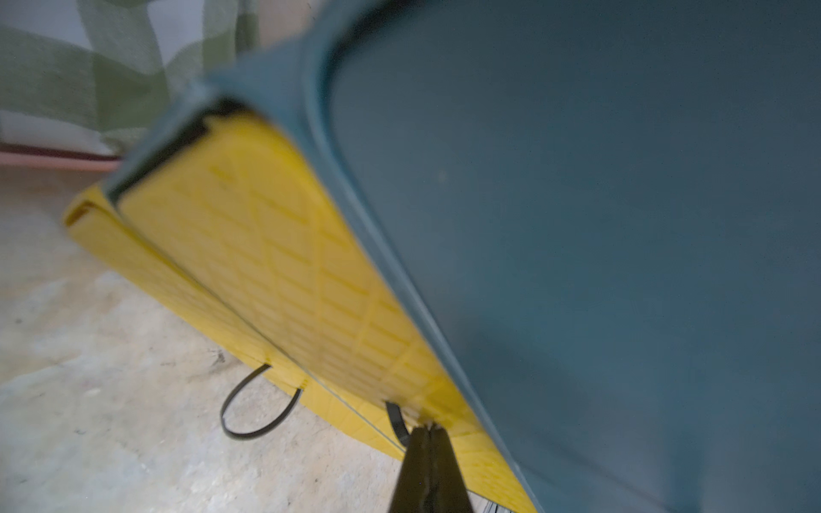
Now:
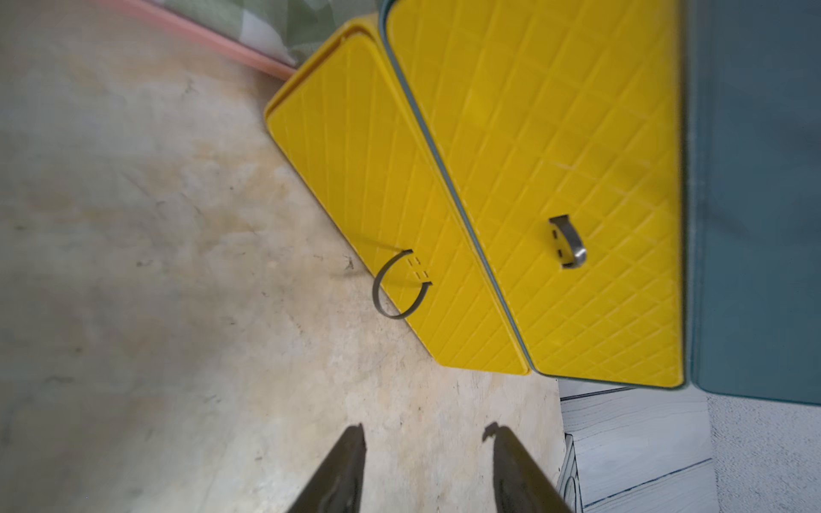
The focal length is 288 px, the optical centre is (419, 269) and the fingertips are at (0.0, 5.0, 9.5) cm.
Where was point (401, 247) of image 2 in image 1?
[261, 360]
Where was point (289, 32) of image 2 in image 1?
[102, 113]
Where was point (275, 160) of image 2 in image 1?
[95, 267]
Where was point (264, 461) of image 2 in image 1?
out of view
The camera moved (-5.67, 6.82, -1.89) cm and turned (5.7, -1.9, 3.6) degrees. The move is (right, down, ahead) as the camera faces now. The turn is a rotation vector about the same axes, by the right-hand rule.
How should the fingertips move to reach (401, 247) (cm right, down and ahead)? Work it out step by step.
In image 1: (261, 360)
Lens distortion: small
With the camera's turn undone = (261, 360) rotated by (-5.7, 1.9, -3.6) degrees = (274, 401)
Parallax in y = 401 - 247 = 154 px
Pixels from centre = 401 - 269 = 132 px
Depth = (focal length · move down - pixels from centre · move ahead) / parallax = (288 · 6.82 - 132 · (-1.89)) / 154 = (1964.16 - (-249.48)) / 154 = 2213.64 / 154 = 14.4 cm
Right of the camera = (x - centre x) · depth / focal length = (401 - 419) · 14.4 / 288 = -0.9 cm
Down from the camera = (y - centre y) · depth / focal length = (247 - 269) · 14.4 / 288 = -1.1 cm
Offset = (right, down, depth) - fingertips = (-0.9, -1.1, 14.4) - (0.0, 5.0, 9.5) = (-0.9, -6.1, 4.9) cm
Between the fingers? no
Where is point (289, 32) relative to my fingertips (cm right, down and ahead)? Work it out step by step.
In image 1: (102, 113)
Lens distortion: small
With the camera's turn undone = (102, 113) rotated by (-5.7, 1.9, -3.6) degrees = (128, 171)
Parallax in x = 128 - 289 = -161 px
Pixels from centre = 128 - 419 = -291 px
Depth = (focal length · move right - pixels from centre · move ahead) / parallax = (288 · (-5.67) - (-291) · (-1.89)) / (-161) = (-1632.96 - 549.99) / (-161) = -2182.95 / (-161) = 13.6 cm
Right of the camera ≈ -6.1 cm
Down from the camera ≈ -10.6 cm
Offset = (right, down, depth) - fingertips = (-6.1, -10.6, 13.6) - (0.0, 5.0, 9.5) = (-6.1, -15.6, 4.1) cm
Between the fingers? no
